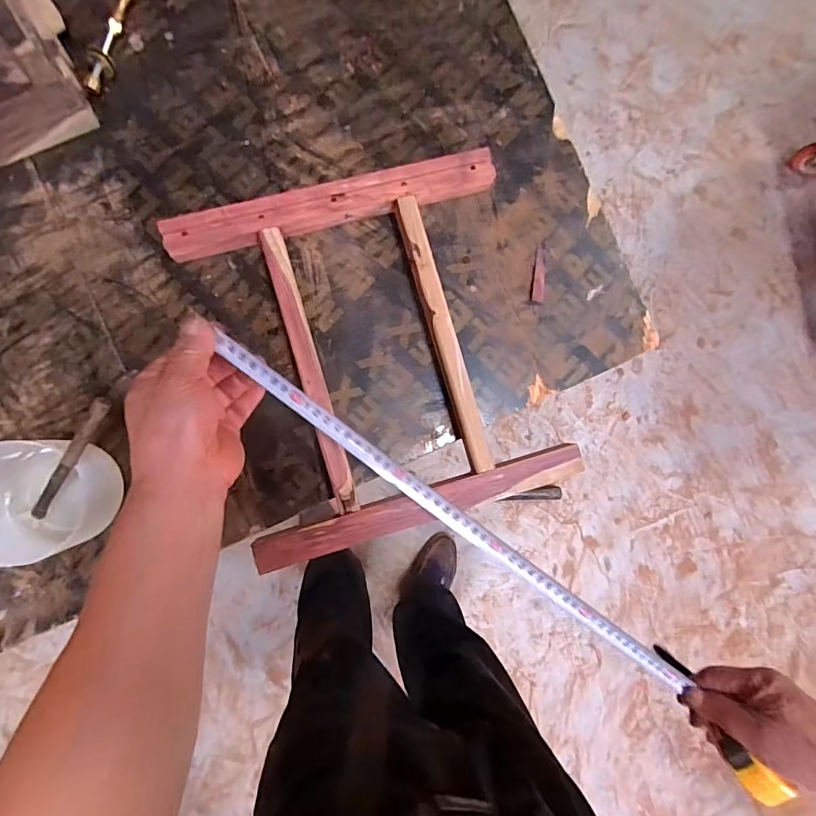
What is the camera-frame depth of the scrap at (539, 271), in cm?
50.3
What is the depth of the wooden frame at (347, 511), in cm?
46.3
